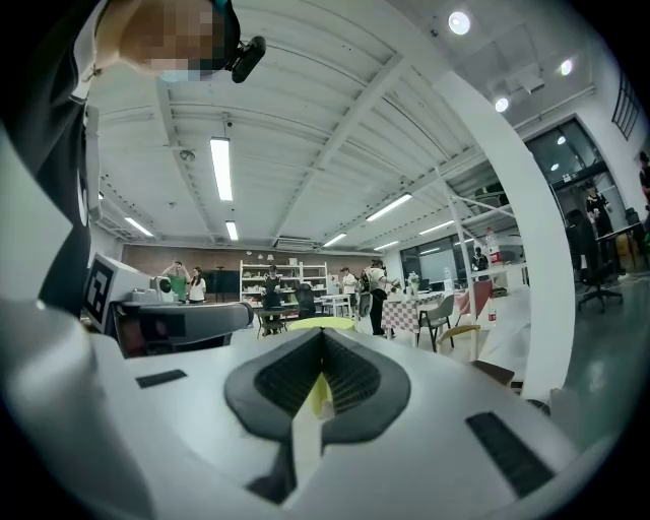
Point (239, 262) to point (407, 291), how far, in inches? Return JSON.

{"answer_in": 194.7}

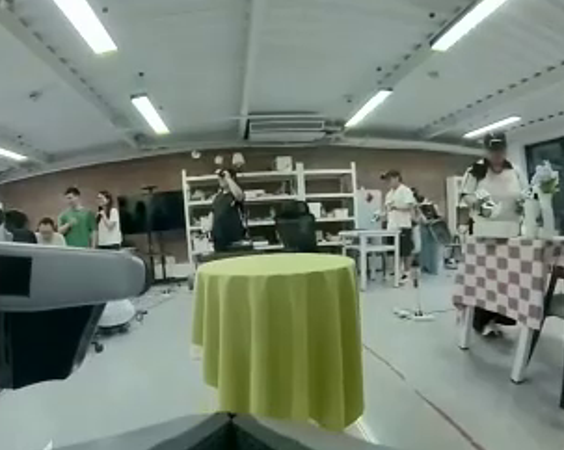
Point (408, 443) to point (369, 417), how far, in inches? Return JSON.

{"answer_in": 8.7}

